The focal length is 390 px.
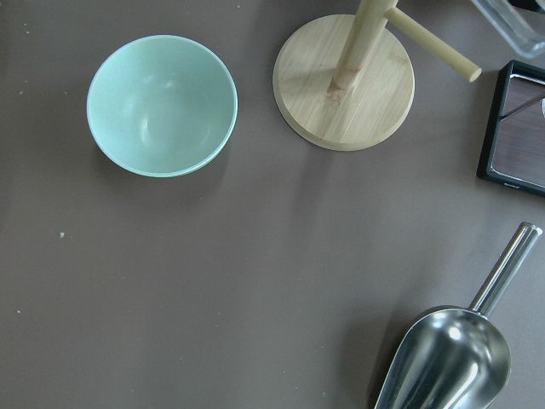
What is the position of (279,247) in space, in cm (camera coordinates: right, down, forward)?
(0.6, 4.5, 39.8)

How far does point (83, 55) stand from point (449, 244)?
0.434 metres

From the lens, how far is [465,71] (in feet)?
0.826

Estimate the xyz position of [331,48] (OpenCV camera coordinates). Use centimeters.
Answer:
(6.2, -16.6, 42.2)

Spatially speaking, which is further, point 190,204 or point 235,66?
point 235,66

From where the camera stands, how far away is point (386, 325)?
0.390 m

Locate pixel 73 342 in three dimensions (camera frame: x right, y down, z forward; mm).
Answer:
(-191, 133, 375)

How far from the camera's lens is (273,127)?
0.417 m

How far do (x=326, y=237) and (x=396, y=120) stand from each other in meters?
0.143

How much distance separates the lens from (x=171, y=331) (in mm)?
381

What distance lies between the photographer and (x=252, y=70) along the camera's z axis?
426 mm

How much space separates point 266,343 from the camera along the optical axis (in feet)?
1.256

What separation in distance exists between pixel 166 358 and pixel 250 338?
0.082 meters

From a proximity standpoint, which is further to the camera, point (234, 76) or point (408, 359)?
point (234, 76)

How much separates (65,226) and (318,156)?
26.5 cm

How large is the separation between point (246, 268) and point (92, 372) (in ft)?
0.571

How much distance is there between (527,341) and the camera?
0.393m

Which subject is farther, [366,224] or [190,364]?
[366,224]

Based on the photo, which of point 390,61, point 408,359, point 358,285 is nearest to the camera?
point 408,359

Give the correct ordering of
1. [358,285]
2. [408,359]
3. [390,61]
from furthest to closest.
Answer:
1. [390,61]
2. [358,285]
3. [408,359]

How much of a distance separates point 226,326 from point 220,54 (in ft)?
0.938

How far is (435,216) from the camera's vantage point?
0.409 meters

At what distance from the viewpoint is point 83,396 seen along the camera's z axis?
0.368 metres
